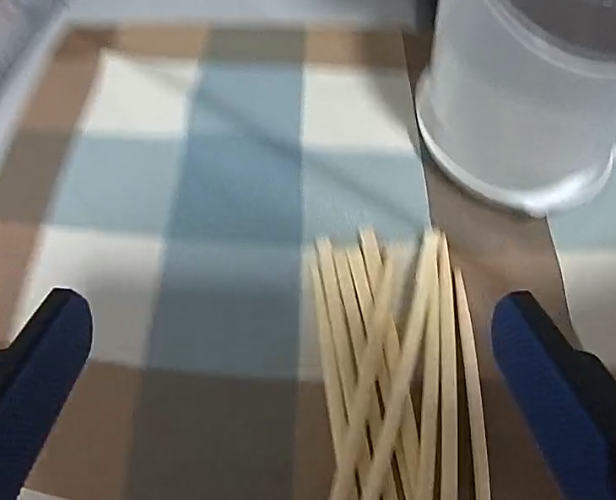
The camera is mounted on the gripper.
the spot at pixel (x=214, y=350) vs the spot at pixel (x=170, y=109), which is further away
the spot at pixel (x=170, y=109)

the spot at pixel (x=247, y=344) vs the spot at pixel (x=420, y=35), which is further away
the spot at pixel (x=420, y=35)

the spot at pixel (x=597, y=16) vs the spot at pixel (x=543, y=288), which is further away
the spot at pixel (x=543, y=288)

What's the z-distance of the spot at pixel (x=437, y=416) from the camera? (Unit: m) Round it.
0.20 m

